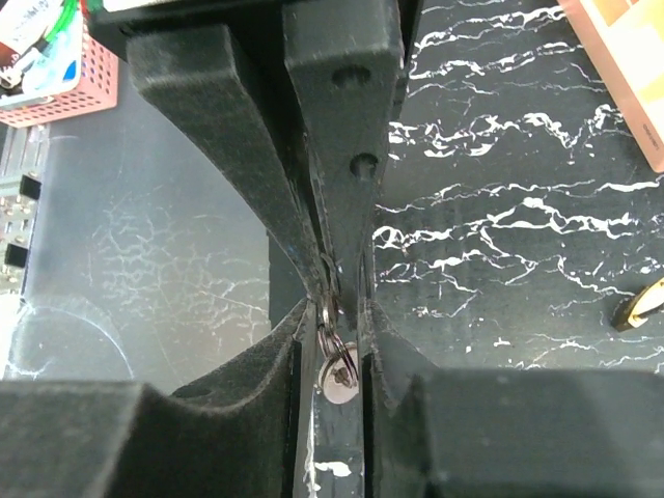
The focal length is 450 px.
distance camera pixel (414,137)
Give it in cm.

55.6

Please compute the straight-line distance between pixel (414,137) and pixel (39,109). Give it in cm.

56.8

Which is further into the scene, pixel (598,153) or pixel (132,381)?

pixel (132,381)

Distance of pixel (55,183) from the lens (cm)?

71.0

